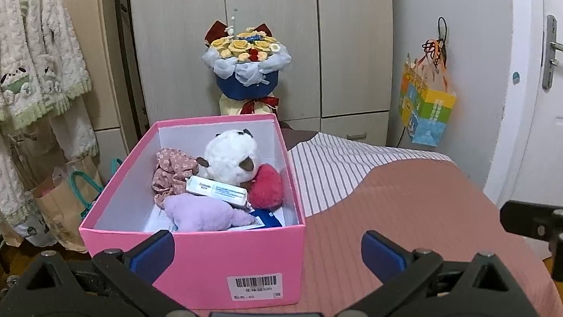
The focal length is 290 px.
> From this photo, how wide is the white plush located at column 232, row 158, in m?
0.072 meters
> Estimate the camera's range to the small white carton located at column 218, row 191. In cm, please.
36.4 centimeters
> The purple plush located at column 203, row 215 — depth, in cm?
32.0 centimeters
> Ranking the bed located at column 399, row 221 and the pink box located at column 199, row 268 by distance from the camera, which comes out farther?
the bed
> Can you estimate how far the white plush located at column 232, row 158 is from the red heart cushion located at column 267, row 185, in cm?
6.3 centimeters
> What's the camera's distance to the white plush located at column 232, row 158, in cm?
36.5 centimeters
